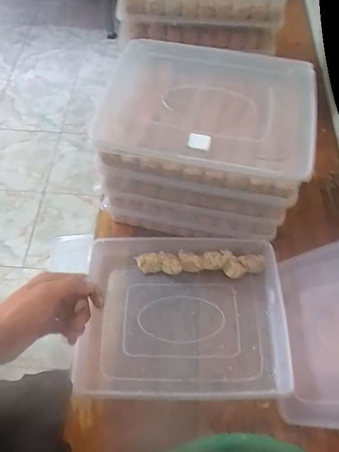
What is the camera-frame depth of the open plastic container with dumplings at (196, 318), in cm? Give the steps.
Edge pixels: (75, 347), (290, 347)
Real size across the line of sight: about 39.8 cm
Size in the image = 290 - 75 = 215 px
Focal length: about 360 px
Distance = focal length * real size / size in the image = 360 * 39.8 / 215 = 66.6 cm
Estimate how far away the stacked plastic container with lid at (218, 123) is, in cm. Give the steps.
Edge pixels: (101, 102), (317, 129)
Real size across the line of sight: about 38.9 cm
Size in the image = sqrt((317 - 101)^2 + (129 - 102)^2) = 218 px
Distance = focal length * real size / size in the image = 360 * 38.9 / 218 = 64.2 cm
